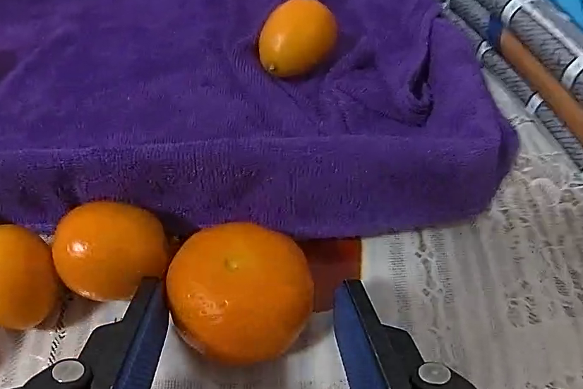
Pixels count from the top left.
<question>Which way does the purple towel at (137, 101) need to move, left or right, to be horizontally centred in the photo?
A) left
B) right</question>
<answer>B</answer>
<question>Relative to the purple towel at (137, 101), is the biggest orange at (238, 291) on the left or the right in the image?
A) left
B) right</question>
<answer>B</answer>
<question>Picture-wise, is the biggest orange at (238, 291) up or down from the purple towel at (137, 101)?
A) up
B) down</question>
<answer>B</answer>
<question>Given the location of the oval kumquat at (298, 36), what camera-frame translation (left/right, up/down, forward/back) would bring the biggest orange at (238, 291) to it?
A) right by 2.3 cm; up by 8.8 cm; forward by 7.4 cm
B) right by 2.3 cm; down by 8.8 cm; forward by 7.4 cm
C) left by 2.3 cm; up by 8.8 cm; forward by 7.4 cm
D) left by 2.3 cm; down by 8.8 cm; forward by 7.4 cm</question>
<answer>A</answer>
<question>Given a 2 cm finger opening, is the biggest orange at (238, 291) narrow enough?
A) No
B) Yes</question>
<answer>A</answer>
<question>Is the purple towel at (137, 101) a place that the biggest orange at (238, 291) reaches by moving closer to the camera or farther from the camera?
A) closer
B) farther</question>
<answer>B</answer>
